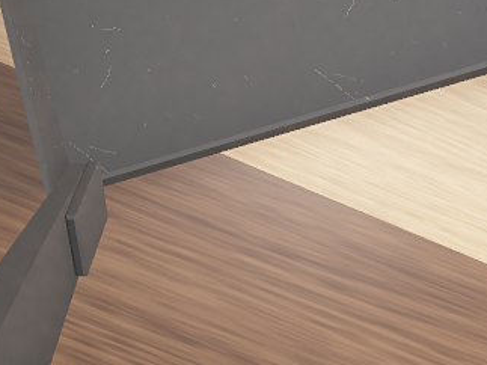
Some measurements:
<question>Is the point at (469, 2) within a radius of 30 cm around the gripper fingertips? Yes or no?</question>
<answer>Yes</answer>
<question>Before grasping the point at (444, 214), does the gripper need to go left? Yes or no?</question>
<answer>No</answer>
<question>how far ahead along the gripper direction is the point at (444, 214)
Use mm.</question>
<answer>Approx. 161 mm.</answer>
